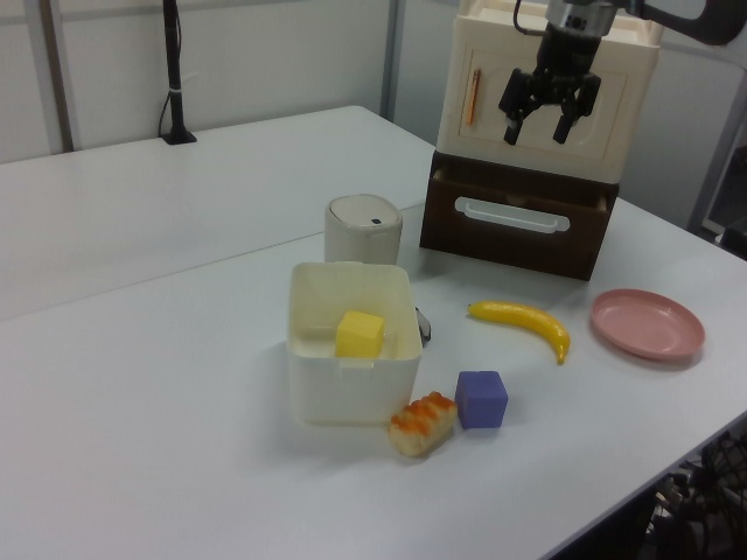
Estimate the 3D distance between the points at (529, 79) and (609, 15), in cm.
12.5
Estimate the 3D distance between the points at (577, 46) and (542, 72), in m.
0.057
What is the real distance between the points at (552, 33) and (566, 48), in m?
0.031
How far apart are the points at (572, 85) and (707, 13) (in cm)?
33.6
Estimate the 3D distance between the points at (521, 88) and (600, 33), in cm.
11.9
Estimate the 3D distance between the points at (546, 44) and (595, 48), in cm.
6.4
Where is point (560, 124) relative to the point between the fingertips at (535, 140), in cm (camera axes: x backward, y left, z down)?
-1.0, -4.0, -2.6
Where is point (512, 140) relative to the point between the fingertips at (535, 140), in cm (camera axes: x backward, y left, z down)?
3.1, 3.9, 0.6
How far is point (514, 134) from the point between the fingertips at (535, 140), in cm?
5.1
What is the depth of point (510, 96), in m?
0.978
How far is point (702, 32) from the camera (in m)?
0.676
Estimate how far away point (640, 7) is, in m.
0.721
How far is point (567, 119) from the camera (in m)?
1.046
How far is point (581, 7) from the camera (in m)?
0.898
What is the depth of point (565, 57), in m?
0.942
